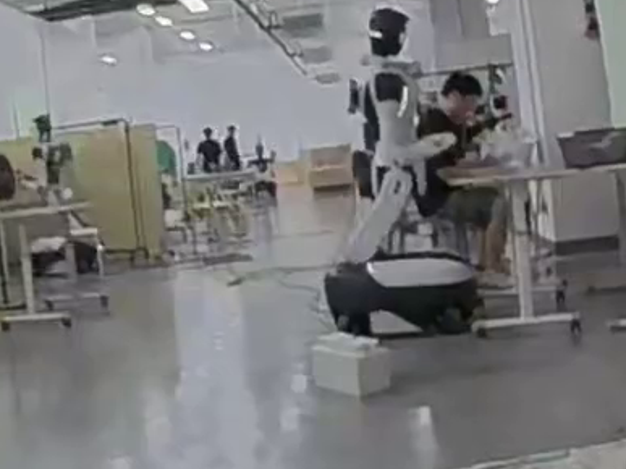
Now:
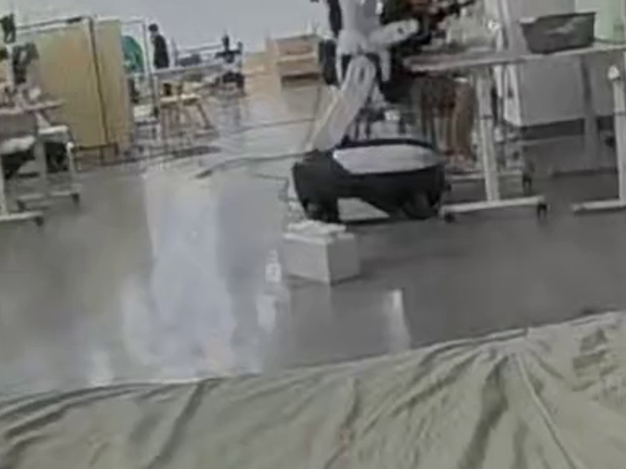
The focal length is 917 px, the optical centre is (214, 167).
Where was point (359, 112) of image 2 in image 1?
[394, 224]
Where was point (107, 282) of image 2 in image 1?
[132, 387]
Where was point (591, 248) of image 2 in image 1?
[625, 366]
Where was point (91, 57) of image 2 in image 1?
[125, 160]
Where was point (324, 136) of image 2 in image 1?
[357, 247]
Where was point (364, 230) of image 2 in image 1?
[396, 344]
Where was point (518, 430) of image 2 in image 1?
out of view
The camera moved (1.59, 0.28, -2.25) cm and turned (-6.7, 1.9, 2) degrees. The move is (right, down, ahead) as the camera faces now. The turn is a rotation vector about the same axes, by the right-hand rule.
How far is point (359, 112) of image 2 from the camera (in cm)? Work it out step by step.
In image 1: (394, 224)
Lens distortion: small
Corrected for the turn = (394, 224) rotated by (6.7, -1.9, -2) degrees = (363, 111)
Shift in x = 363 - 359 = 4 px, too small to triangulate
Depth ≈ 433.4 cm
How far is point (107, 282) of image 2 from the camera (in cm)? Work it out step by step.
In image 1: (132, 387)
Lens distortion: small
Corrected for the turn = (132, 387) rotated by (6.7, -1.9, -2) degrees = (109, 280)
Shift in x = 109 - 107 = 2 px, too small to triangulate
Depth ≈ 403.0 cm
